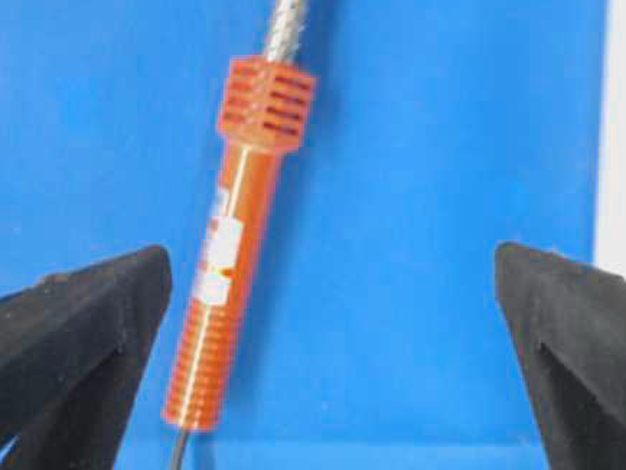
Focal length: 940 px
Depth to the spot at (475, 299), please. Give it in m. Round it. roughly 0.29 m
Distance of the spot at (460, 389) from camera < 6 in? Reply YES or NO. NO
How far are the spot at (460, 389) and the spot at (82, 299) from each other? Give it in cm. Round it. roughly 19 cm
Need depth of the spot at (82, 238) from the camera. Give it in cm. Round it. roughly 28 cm
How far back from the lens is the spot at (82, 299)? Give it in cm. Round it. roughly 12 cm
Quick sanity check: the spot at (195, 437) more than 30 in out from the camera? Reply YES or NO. NO
